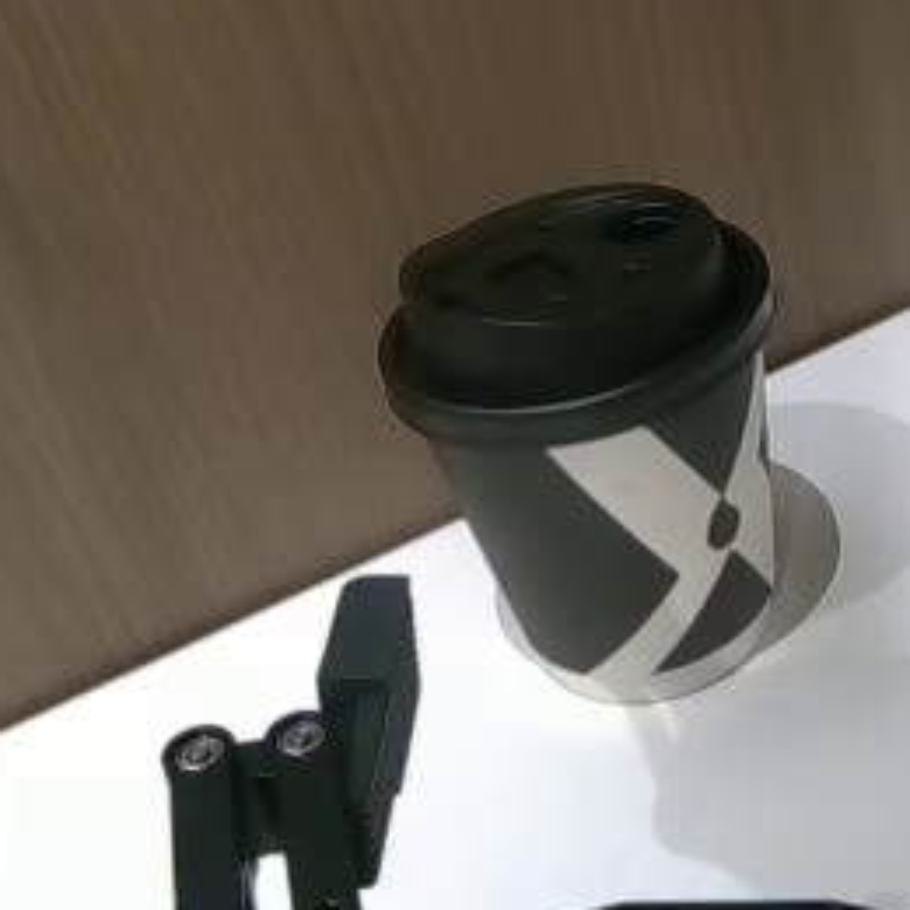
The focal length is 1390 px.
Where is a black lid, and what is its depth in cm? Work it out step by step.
Location: (575, 309)
Endpoints: (383, 361), (764, 266)
Size in the image = √((764 - 383)² + (361 - 266)²) = 393 px
Physical size ≈ 8.3 cm
Depth = focal length × physical size / size in the image = 1390 × 8.3 / 393 = 29.4 cm
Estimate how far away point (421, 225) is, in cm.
36.8
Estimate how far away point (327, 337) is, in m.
0.369
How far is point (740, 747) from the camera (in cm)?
30.6
